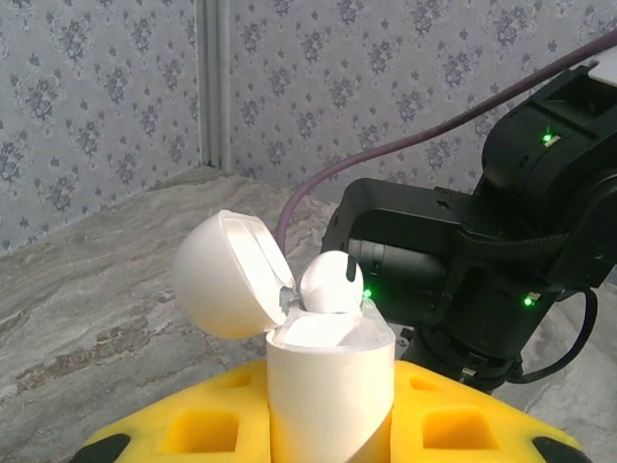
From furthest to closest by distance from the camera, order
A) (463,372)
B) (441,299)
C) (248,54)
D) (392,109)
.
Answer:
(248,54), (392,109), (463,372), (441,299)

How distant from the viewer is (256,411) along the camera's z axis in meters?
0.072

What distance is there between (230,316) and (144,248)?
0.550 metres

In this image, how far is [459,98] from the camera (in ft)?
2.133

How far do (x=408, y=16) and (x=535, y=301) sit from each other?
539 mm

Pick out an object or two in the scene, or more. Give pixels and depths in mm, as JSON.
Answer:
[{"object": "white charging case", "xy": [330, 404], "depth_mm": 65}]

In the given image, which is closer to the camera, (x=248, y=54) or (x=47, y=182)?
(x=47, y=182)

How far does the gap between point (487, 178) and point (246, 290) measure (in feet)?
0.687

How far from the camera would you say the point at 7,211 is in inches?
22.25

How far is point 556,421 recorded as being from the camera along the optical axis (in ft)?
1.282

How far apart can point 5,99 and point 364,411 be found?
611 millimetres

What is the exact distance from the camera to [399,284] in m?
0.218

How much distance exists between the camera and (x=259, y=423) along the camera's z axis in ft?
0.227

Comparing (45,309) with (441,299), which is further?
(45,309)

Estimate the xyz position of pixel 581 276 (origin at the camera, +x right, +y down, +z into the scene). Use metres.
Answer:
(0.125, 0.021, 0.202)

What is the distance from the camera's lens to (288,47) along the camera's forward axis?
2.431ft

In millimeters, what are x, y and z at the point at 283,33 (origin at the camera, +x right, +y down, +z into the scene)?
(-42, -326, 735)

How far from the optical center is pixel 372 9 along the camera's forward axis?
65.6cm
